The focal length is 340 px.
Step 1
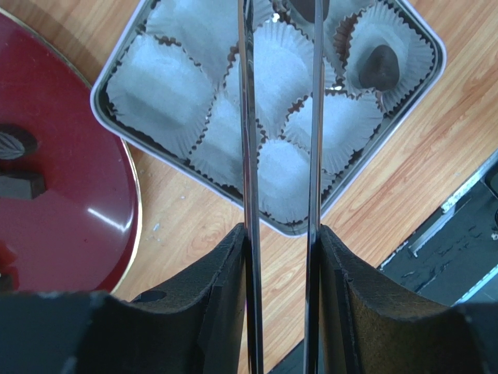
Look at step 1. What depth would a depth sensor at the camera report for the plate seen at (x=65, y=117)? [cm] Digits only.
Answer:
27.4
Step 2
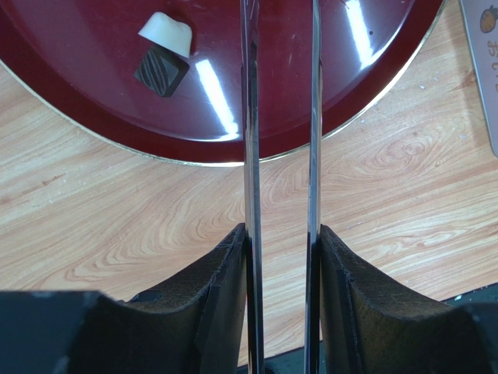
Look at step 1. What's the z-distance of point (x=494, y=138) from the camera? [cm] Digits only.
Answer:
30.6
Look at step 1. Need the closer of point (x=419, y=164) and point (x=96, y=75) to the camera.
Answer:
point (x=96, y=75)
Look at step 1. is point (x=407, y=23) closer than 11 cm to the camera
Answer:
no
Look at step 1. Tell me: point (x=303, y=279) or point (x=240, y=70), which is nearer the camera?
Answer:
point (x=240, y=70)
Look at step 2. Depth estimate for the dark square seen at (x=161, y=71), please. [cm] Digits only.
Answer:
22.3
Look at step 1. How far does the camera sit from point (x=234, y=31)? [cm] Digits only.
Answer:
23.4
